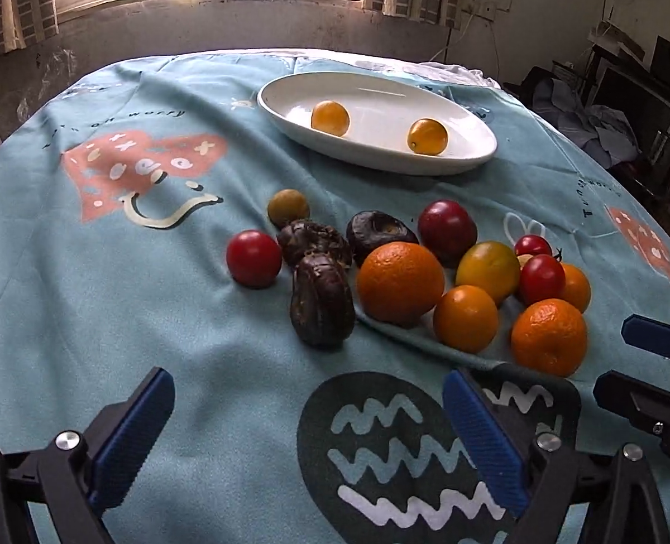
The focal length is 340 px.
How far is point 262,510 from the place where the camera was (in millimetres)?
105

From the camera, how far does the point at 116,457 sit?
0.06 metres

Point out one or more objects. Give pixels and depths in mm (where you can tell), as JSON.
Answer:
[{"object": "white oval plate", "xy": [468, 154]}, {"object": "green-yellow tomato", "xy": [487, 268], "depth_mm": 182}, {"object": "light blue patterned cloth", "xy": [83, 309], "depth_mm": 147}, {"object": "small brownish fruit", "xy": [288, 208], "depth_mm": 210}]

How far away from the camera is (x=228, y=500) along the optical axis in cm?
10.5

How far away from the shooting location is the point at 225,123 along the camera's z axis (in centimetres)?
27.9

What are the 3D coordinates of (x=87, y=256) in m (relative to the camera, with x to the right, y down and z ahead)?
(-0.150, -0.009, 0.170)

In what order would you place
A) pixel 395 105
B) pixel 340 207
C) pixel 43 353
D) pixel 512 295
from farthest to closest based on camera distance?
pixel 395 105 → pixel 340 207 → pixel 512 295 → pixel 43 353

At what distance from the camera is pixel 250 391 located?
0.461ft

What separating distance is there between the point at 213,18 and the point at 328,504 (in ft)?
3.95

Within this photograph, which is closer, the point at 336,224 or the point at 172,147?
the point at 336,224

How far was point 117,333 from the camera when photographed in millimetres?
144

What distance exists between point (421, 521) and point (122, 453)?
0.11 metres

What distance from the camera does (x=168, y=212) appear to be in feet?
0.68

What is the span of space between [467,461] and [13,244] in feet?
1.01

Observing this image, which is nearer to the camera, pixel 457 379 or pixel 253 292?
pixel 457 379

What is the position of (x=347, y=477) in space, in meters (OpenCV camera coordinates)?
(0.007, 0.083, 0.121)

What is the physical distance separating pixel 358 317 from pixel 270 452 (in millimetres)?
81

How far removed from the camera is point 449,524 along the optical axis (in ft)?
0.35
